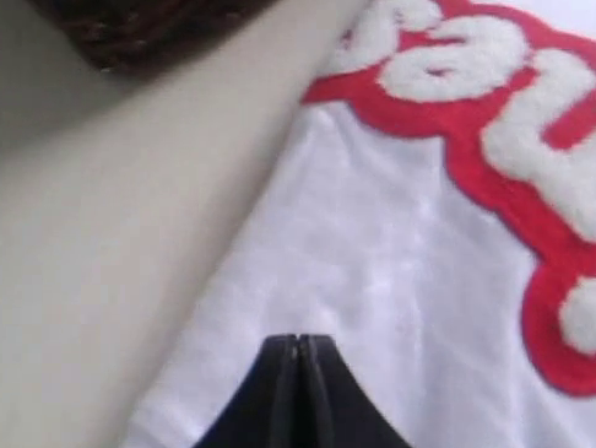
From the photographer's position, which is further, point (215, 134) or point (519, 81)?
point (215, 134)

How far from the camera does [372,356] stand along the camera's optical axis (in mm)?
169

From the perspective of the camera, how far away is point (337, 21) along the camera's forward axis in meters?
0.267

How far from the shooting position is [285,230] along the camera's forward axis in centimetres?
18.8

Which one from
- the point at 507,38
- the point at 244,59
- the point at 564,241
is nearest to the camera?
the point at 564,241

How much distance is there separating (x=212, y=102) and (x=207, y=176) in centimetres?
3.6

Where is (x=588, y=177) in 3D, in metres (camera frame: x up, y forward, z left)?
(0.014, 0.182, -0.087)

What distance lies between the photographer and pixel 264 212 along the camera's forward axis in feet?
0.633

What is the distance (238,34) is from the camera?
0.270 metres

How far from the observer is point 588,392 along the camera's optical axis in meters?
0.163

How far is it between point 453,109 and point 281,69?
3.50 inches

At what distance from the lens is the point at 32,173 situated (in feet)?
0.790

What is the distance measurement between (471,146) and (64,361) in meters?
0.150

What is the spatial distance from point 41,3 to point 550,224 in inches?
8.74

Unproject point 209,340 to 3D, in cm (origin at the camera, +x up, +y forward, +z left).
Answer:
(-3.4, 17.4, 2.6)

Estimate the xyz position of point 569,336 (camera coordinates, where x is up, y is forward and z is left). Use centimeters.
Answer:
(-3.1, 16.7, -7.4)

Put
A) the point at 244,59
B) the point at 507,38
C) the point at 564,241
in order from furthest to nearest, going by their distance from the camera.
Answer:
the point at 244,59, the point at 507,38, the point at 564,241

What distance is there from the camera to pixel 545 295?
0.171 metres

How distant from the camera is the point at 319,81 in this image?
0.722 ft

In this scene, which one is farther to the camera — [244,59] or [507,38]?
[244,59]

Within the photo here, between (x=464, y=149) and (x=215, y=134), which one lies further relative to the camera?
(x=215, y=134)

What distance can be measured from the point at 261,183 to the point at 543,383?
0.392 feet

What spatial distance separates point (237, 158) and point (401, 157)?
0.073 metres
